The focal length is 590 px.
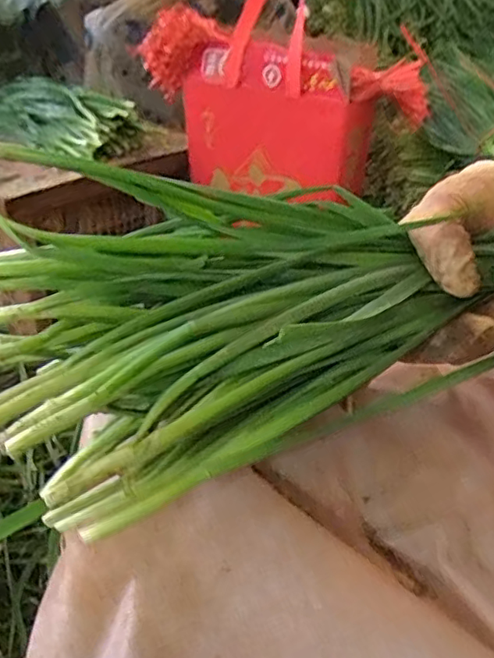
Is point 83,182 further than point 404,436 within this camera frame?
Yes

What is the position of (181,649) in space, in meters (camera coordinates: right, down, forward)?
(-0.028, 0.139, 0.237)

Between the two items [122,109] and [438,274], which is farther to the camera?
[122,109]

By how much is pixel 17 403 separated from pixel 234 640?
0.442 feet

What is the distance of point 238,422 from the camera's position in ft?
0.770

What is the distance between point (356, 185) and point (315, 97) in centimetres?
15.7

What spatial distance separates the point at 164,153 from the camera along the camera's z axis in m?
1.145

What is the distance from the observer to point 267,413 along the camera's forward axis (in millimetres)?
239

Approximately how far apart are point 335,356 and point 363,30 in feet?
4.008

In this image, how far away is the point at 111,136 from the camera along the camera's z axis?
106.3cm

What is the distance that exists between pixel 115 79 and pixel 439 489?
4.120 feet

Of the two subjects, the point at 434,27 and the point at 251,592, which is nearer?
the point at 251,592

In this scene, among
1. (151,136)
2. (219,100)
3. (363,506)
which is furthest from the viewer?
(151,136)

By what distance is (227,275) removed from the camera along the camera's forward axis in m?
0.286

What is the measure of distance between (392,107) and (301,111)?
27.4cm

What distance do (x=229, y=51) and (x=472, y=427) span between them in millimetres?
843

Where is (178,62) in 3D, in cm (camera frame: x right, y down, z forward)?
(-10.7, -42.0, 102.6)

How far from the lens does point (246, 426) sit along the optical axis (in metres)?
0.235

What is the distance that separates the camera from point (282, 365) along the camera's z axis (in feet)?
0.815

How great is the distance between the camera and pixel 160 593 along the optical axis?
0.255 m

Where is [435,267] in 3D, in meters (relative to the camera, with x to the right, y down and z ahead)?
(0.096, -0.030, 0.302)

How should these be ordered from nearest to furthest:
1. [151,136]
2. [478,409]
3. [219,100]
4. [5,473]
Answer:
[478,409] < [5,473] < [219,100] < [151,136]

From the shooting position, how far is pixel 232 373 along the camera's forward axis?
0.243 metres
